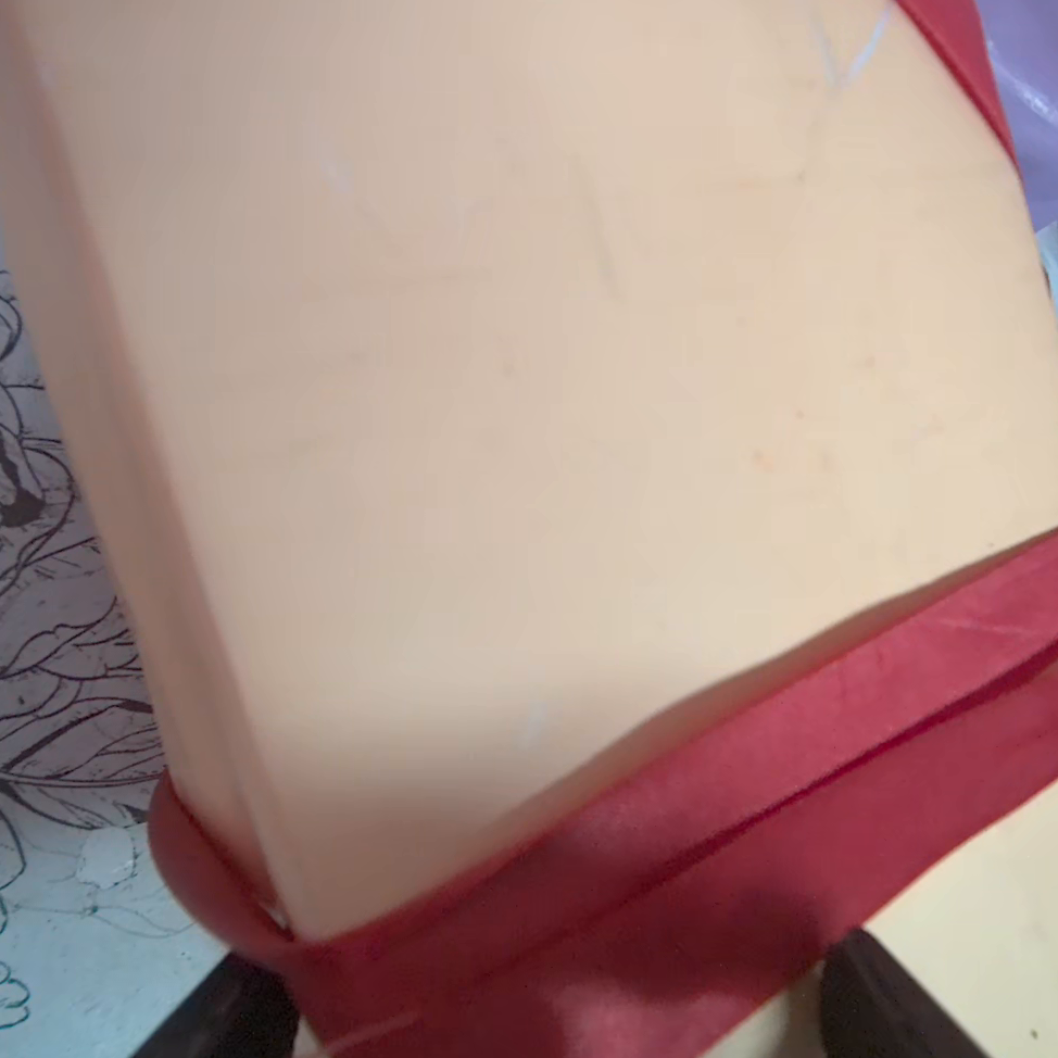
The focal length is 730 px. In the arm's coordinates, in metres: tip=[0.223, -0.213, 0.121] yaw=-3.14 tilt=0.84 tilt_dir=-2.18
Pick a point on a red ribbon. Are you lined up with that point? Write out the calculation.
Red ribbon: at (543, 987)
Spot straight below the gripper: (563, 969)
Error right in the image ~ -0.015 m
Error up in the image ~ 0.006 m, after correcting for the viewing angle (in raw pixels, the point is below the landing spot)
Image right, in the arm's axes = (cos(yaw), sin(yaw)) = (cos(-3.14), sin(-3.14)) = (-1.000, -0.002)
Image up, in the arm's axes = (-sin(yaw), cos(yaw)) = (0.002, -1.000)
Move = error right * image right + error up * image up = -0.015 * (-1.000, -0.002) + 0.006 * (0.002, -1.000) = (0.015, -0.006) m
Goal = tip + move = (0.223, -0.213) + (0.015, -0.006) = (0.238, -0.219) m
Length of the move = sqrt(0.015**2 + (-0.006)**2) = 0.016 m
Lined up (within 0.02 m)? 0.016 < 0.02, so yes
